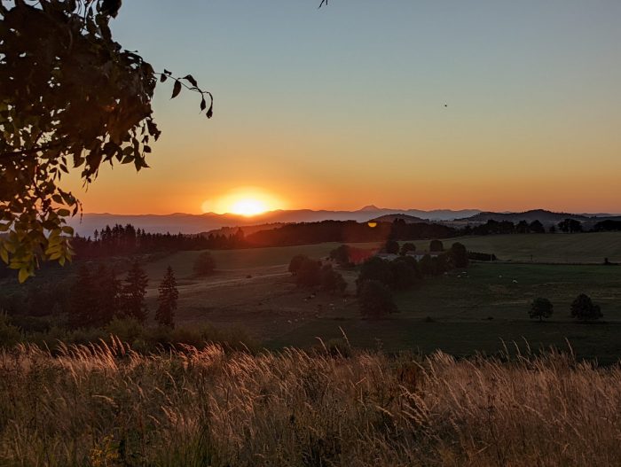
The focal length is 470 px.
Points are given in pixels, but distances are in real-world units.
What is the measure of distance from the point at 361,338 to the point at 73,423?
5892cm

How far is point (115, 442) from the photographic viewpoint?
3354 millimetres

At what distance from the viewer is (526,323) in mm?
64875

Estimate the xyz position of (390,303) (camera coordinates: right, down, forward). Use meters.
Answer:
(12.60, 11.00, 73.75)

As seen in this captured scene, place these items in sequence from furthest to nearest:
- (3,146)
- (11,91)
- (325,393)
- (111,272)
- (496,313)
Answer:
1. (496,313)
2. (111,272)
3. (325,393)
4. (3,146)
5. (11,91)

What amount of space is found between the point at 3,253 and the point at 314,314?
75.1 meters

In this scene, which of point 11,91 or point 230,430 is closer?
point 11,91

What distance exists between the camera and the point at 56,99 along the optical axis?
8.18ft

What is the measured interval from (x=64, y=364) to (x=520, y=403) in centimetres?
662

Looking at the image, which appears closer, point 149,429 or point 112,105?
point 112,105

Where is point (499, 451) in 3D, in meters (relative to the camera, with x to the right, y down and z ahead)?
(1.46, 1.69, 3.63)

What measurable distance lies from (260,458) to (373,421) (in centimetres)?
136

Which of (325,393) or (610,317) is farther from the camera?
(610,317)

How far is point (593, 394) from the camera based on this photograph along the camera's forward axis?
17.4ft

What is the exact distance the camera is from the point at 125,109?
2.47 meters

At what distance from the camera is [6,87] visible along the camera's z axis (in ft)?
7.43

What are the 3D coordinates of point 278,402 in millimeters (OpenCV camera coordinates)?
(-345, 1804, 5000)

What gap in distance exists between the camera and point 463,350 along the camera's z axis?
5088 cm

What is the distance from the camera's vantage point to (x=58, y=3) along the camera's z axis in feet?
7.08

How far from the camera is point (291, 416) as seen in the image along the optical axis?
13.7 feet

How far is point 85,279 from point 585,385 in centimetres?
5383

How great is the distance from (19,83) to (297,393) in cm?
421

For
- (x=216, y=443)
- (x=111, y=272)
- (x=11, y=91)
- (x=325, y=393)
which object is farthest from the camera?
(x=111, y=272)
